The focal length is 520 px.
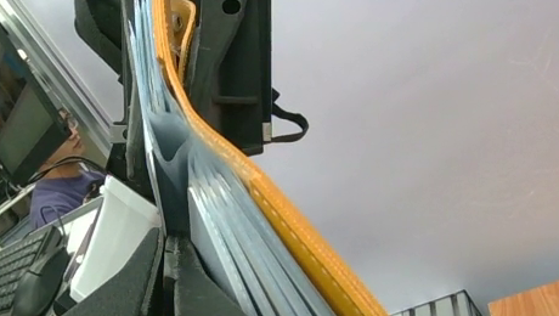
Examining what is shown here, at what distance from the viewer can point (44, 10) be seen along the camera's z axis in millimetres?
685

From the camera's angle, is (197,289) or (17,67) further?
(17,67)

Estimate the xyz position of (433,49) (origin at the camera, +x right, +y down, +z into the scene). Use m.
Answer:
(0.170, -0.123, 0.632)

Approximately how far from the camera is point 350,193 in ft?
2.371

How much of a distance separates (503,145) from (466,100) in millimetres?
71

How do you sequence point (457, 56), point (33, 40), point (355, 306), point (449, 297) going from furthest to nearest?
point (449, 297)
point (33, 40)
point (457, 56)
point (355, 306)

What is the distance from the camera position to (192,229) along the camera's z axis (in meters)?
0.125

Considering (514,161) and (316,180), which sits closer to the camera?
(514,161)

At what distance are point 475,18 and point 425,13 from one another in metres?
0.051

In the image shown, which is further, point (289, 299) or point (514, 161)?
point (514, 161)

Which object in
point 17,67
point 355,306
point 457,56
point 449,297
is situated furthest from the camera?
point 449,297

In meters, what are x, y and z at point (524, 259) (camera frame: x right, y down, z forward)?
(0.303, 0.129, 0.713)

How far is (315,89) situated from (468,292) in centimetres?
34.6

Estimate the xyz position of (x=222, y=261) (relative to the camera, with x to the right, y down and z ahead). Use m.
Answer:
(-0.012, 0.021, 0.106)

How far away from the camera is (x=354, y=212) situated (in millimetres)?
733

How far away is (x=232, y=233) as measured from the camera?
4.29 inches

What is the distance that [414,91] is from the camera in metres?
0.655

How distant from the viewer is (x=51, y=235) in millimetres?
651

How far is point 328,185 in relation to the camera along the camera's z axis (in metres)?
0.723

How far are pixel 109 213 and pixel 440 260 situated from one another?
1.615 feet

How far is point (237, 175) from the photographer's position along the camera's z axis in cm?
11.3

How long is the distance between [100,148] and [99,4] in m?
0.451

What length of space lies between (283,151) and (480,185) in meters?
0.243
